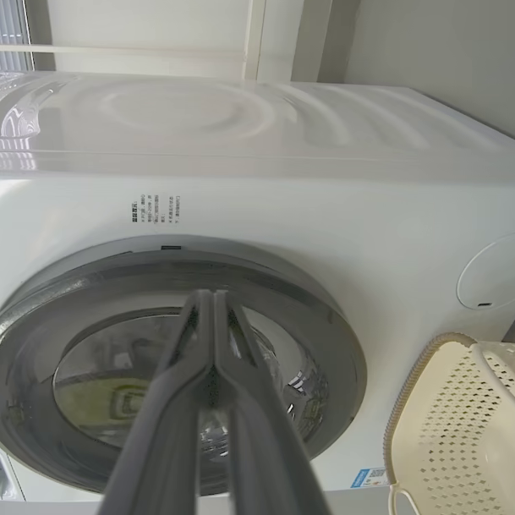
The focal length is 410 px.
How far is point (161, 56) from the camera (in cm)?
110.9
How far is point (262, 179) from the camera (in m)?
0.373
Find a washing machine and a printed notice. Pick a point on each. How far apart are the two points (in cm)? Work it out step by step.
Washing machine: pixel (30, 203), depth: about 37.3 cm
Printed notice: pixel (154, 207), depth: about 38.2 cm
Difference across the image: about 11.2 cm
Depth difference = 38.2 - 37.3 = 0.9 cm
Distance = sqrt(difference across the image^2 + depth difference^2) = sqrt(11.2^2 + 0.9^2) = 11.2 cm
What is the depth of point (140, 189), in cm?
37.2
